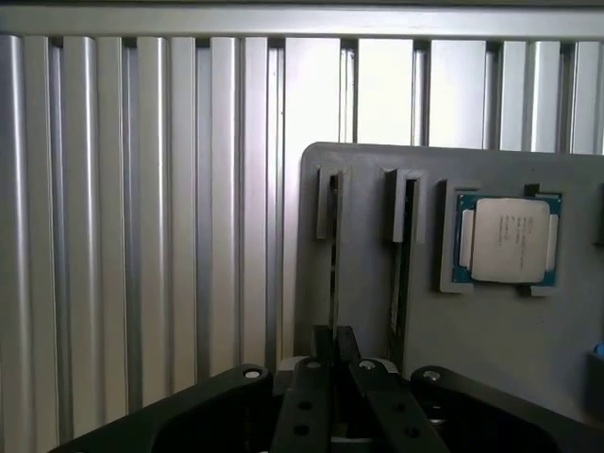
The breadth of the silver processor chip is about 4.4 centimetres.
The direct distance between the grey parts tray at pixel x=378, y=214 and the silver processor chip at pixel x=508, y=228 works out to 6.4 centimetres.
